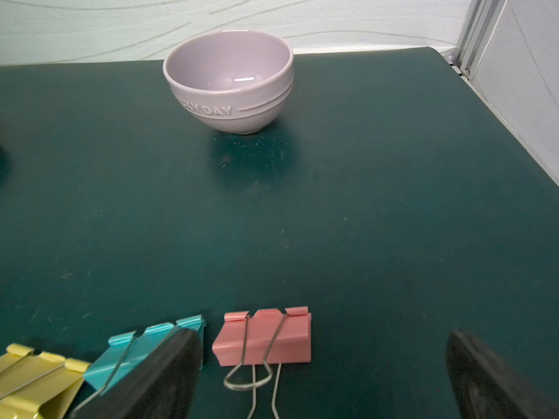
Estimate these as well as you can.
What is the lateral distance, with direction, from the gripper tips to the lilac bowl near [230, 80]? Measure in m.
0.101m left
Do we move right or left to line up with the teal clip near [130, 353]?
left
In the wrist-mounted camera's frame, is an up or a down shift needed to point at the lilac bowl near [230, 80]?
up
Are the gripper fingertips closer than 0.3m to the yellow clip near [17, 384]? Return a boolean.
true
Is the pink clip near [261, 342] leftward or rightward of the gripper?
left
